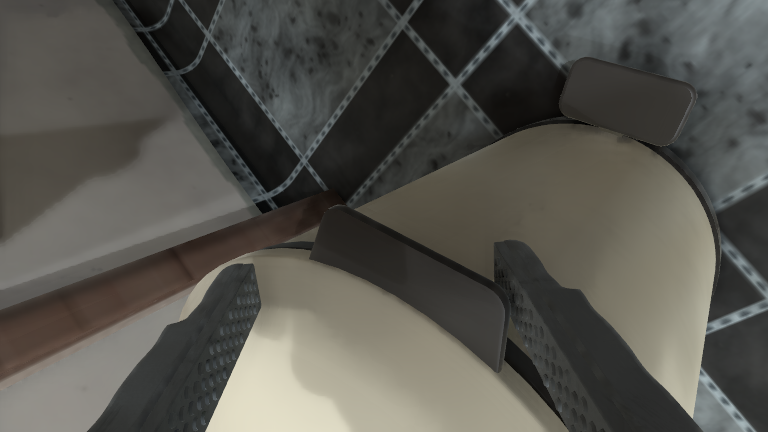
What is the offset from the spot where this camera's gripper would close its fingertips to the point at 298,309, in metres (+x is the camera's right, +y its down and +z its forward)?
(-0.027, 0.013, 0.003)

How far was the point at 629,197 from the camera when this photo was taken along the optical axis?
0.986 ft

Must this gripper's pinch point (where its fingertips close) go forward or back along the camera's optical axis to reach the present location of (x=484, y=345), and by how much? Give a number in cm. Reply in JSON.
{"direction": "back", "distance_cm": 2.3}

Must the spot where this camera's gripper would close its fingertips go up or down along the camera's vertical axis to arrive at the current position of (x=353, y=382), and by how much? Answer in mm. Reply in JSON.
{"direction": "down", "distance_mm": 33}

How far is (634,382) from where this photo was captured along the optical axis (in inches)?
3.59

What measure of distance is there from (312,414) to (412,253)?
0.221ft

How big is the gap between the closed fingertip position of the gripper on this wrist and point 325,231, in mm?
23

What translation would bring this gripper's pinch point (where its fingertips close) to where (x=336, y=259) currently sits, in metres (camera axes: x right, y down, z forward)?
(-0.014, -0.005, 0.003)

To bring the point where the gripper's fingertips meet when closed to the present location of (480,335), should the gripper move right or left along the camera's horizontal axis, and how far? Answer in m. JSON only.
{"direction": "right", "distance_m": 0.031}

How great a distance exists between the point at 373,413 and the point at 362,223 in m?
0.06

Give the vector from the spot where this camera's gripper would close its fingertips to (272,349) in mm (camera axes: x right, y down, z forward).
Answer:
(-37, 28, 8)

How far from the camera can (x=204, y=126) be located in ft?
2.31

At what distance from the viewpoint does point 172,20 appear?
29.41 inches

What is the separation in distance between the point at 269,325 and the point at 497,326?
0.273 feet

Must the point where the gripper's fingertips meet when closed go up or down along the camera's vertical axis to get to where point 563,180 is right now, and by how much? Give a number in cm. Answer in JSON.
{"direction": "up", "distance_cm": 4.1}

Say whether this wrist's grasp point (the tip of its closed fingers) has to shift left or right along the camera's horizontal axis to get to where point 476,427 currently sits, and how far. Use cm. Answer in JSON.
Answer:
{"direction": "right", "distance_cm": 3.0}

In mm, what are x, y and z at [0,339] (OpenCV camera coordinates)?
(-281, 90, 355)

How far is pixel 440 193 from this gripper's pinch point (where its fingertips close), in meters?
0.10

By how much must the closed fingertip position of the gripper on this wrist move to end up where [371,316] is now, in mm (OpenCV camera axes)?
(-1, 13, -9)

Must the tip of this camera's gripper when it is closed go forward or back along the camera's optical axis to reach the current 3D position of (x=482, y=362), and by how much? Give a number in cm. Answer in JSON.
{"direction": "back", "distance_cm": 2.1}
